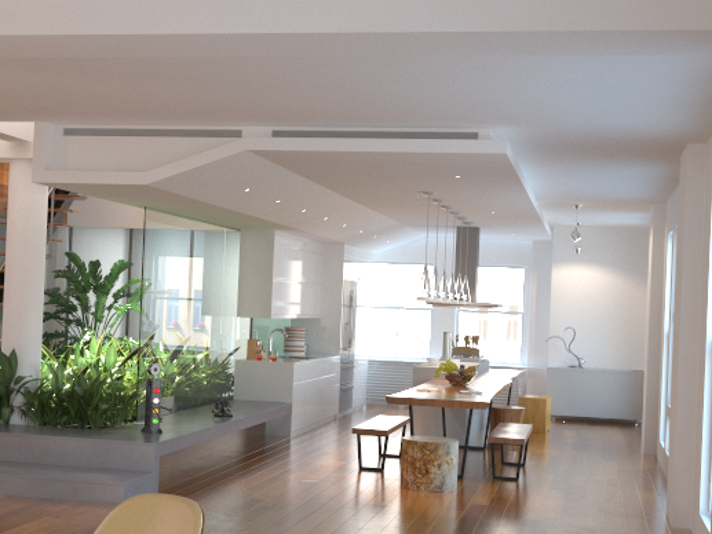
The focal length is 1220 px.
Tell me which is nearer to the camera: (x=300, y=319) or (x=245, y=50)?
(x=245, y=50)

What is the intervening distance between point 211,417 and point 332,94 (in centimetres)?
489

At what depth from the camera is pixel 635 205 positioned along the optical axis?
13.7 m

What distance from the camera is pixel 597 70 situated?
6232mm

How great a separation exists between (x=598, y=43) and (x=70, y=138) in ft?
15.9

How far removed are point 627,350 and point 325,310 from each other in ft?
14.5

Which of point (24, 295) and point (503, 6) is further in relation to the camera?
point (24, 295)

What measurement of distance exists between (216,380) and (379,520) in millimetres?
4872

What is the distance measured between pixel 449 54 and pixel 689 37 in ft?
3.49

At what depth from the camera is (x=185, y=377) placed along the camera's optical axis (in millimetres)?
11873

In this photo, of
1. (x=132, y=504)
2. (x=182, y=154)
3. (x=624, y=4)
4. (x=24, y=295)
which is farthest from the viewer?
(x=24, y=295)

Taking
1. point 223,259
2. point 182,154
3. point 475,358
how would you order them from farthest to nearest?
point 475,358, point 223,259, point 182,154

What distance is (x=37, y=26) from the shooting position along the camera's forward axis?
5.47 m

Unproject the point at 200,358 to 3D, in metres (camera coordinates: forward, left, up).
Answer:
(12.32, 1.58, -0.93)

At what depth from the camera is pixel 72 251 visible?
13282 mm

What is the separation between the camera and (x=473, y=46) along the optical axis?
17.6 ft

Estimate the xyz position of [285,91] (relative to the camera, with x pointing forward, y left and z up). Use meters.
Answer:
(7.17, 0.41, 1.03)

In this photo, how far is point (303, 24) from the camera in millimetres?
5238

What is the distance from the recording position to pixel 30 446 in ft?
30.5

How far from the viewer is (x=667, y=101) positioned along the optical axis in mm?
7025

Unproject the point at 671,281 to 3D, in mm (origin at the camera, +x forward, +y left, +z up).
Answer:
(11852, -3032, -142)

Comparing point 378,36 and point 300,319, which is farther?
point 300,319

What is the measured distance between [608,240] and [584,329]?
51.1 inches
